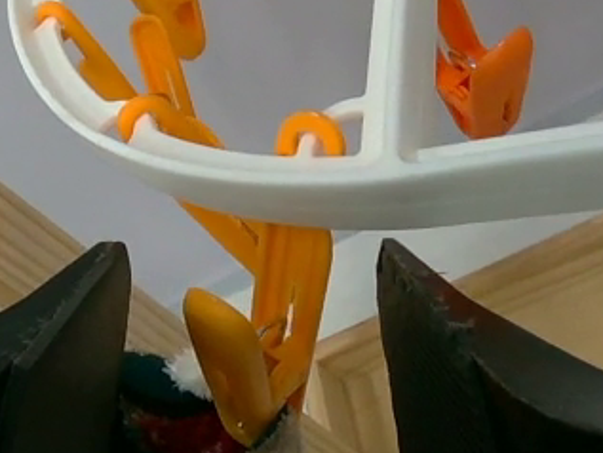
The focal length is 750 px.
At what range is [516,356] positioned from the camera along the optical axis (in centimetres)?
9.1

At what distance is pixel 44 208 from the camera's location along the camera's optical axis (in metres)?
0.644

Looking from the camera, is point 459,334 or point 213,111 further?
point 213,111

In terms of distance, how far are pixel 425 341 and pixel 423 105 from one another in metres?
0.039

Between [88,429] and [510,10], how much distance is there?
21.29 inches

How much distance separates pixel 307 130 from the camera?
125mm

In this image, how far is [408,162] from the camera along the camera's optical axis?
0.114m

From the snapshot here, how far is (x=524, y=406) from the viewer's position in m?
0.073

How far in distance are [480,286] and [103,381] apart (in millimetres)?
462

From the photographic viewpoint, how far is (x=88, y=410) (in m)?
0.113

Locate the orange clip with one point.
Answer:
(261, 343)

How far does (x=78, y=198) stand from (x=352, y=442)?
1.005ft

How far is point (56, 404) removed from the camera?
9.6 centimetres

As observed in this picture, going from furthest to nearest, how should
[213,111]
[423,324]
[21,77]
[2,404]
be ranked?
[213,111] > [21,77] > [423,324] > [2,404]

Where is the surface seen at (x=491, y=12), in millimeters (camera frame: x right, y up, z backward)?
(147, 166, -575)

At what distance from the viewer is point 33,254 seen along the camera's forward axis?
28.0cm

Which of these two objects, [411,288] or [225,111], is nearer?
[411,288]

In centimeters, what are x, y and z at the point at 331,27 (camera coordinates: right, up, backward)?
(2.3, 15.1, -55.8)
